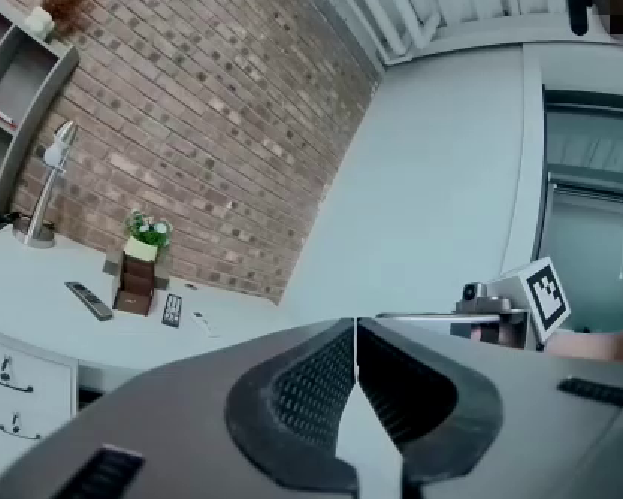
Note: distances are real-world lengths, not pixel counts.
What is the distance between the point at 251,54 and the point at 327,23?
2.111ft

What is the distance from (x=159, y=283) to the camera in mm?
794

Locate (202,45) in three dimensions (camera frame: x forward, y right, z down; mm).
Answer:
(721, -524, -846)

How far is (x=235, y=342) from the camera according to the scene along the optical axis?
731mm

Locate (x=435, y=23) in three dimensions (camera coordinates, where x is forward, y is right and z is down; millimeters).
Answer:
(942, 812, -1589)

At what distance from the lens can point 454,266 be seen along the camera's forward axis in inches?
32.17

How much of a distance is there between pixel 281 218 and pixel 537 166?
1308 mm

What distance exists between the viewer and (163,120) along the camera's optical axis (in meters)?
0.767

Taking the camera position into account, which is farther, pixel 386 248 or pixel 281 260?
pixel 281 260

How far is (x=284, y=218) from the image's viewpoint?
4.246ft

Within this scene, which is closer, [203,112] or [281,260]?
[203,112]

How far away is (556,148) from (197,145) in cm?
184.5

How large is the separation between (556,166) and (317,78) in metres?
1.447

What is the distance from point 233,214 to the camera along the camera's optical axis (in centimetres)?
109.6

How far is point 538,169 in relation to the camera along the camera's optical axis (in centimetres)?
61.5

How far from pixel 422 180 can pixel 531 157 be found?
54.1 centimetres

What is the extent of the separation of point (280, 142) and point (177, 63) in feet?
2.027

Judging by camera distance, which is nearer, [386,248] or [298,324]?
[386,248]

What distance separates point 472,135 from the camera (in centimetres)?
87.0

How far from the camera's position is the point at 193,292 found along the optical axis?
0.950m

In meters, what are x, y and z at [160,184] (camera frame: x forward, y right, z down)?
(0.850, -0.630, -0.243)
